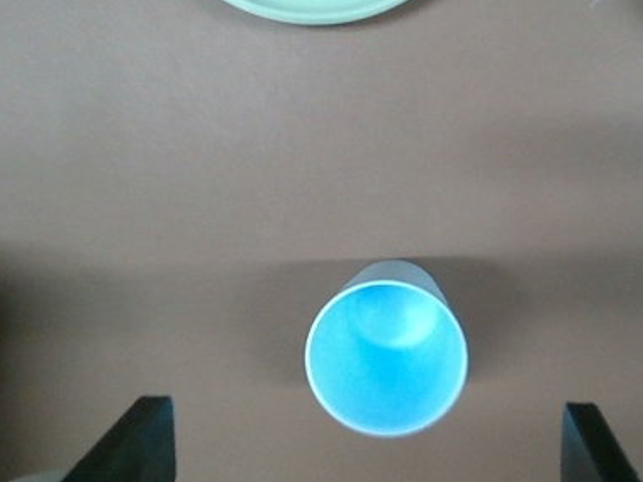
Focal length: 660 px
What's the camera's distance to the surface at (448,460) in cm? Answer in JSON. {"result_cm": 41.3}
What's the camera's distance to the surface at (638,291) in cm? Answer in JSON. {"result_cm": 37.1}
What's the camera's distance to the surface at (555,56) in cm? Answer in JSON. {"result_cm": 35.0}
What's the camera's distance to the surface at (123,262) in cm? Answer in JSON. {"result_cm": 41.5}
What's the camera's distance to the surface at (21,333) in cm? Answer in JSON. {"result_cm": 43.4}
